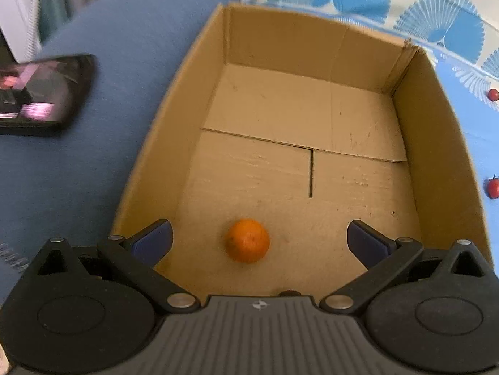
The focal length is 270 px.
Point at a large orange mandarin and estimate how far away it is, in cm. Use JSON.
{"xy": [248, 237], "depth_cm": 21.9}
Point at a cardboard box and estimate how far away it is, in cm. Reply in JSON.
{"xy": [304, 125], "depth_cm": 33.8}
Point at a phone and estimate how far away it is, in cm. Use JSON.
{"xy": [37, 97], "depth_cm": 14.6}
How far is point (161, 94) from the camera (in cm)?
23.1
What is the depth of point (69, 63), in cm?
16.7
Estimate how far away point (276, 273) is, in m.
0.237
